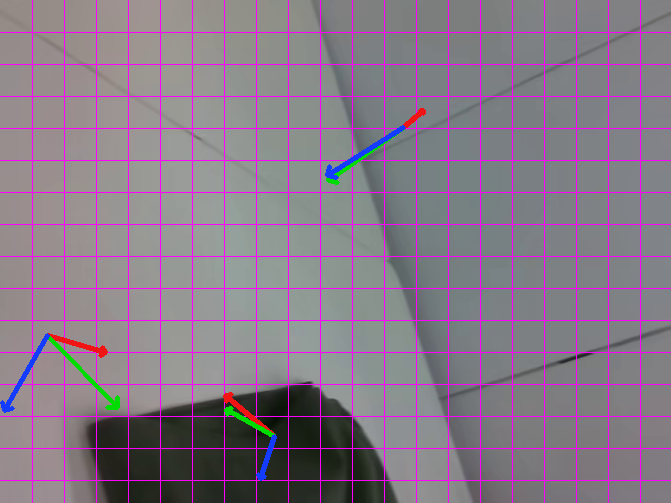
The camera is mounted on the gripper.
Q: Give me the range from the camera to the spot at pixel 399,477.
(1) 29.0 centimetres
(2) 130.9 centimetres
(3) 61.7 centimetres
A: (3) 61.7 centimetres
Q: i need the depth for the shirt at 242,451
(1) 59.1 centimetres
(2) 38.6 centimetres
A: (2) 38.6 centimetres
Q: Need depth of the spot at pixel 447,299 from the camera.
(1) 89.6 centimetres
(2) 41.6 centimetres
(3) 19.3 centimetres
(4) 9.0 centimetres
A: (1) 89.6 centimetres
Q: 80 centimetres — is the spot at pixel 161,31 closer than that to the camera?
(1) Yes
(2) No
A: (1) Yes
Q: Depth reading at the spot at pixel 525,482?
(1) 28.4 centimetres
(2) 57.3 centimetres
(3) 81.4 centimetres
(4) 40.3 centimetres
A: (3) 81.4 centimetres
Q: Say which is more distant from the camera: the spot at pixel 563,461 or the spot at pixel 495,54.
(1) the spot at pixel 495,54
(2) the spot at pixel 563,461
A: (1) the spot at pixel 495,54
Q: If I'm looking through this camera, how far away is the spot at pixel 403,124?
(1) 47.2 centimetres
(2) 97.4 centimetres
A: (2) 97.4 centimetres
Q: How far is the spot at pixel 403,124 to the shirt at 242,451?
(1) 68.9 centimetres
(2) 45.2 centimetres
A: (1) 68.9 centimetres
